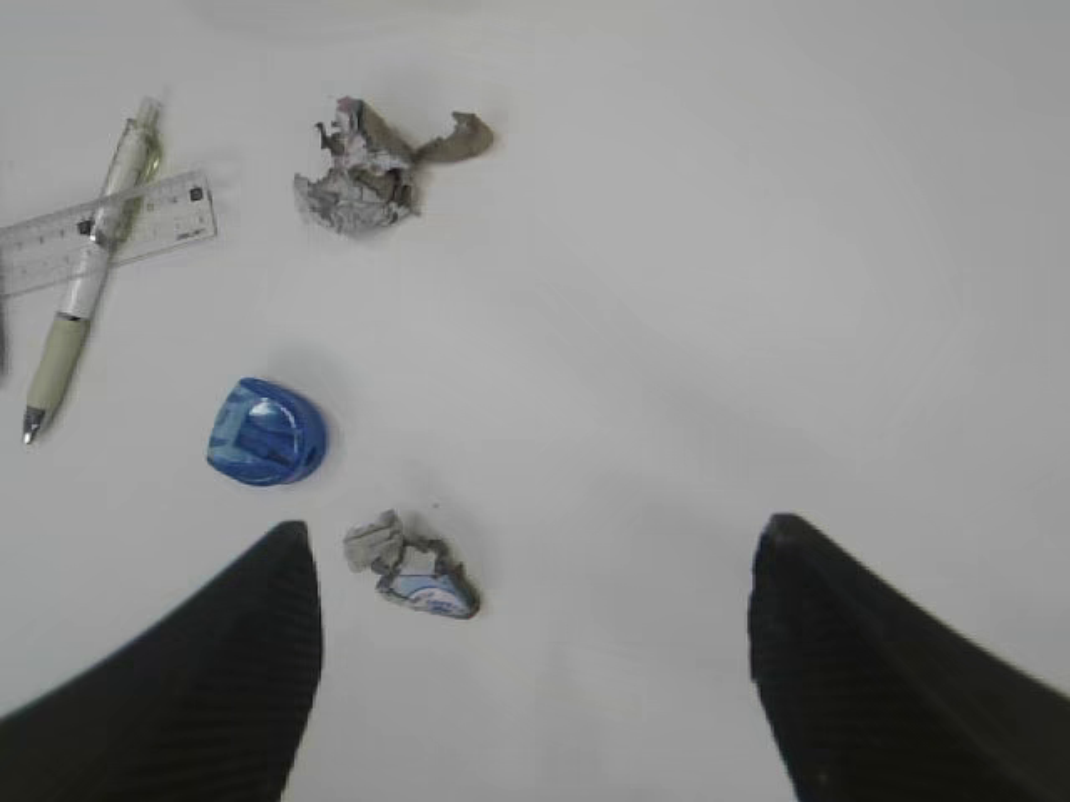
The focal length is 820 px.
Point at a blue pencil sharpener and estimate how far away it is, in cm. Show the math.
Pixel: (270, 435)
Endpoints: (217, 414), (321, 461)
Apparent span = √((321 - 217)² + (461 - 414)²) = 114 px
Real span ≈ 4.3 cm
Depth = focal length · real span / apparent span = 820 · 4.3 / 114 = 30.9 cm
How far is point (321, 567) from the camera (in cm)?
31.2
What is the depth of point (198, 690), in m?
0.08
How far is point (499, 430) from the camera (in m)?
0.30
